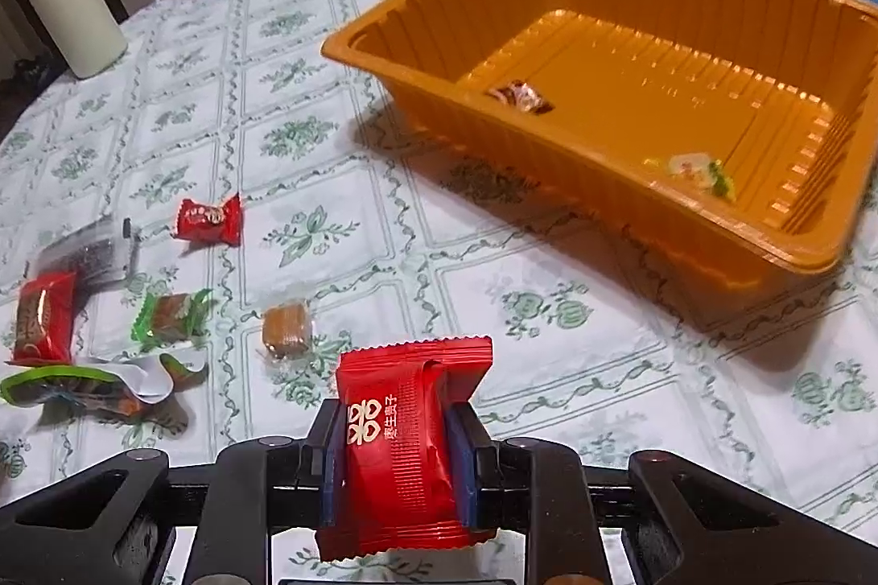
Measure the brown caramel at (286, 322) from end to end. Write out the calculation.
Actual size ≈ 2.7 cm
Edge pixels: (286, 302), (286, 358)
Apparent size = 358 − 302 = 56 px
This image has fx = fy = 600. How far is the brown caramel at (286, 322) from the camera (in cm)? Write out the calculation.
Depth = focal length × actual size / apparent size = 600 × 2.7 / 56 = 28.9 cm
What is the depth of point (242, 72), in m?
0.46
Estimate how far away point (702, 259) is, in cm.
24.0
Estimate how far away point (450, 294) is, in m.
0.28
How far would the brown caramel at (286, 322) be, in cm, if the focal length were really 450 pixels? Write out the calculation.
Depth = focal length × actual size / apparent size = 450 × 2.7 / 56 = 21.7 cm
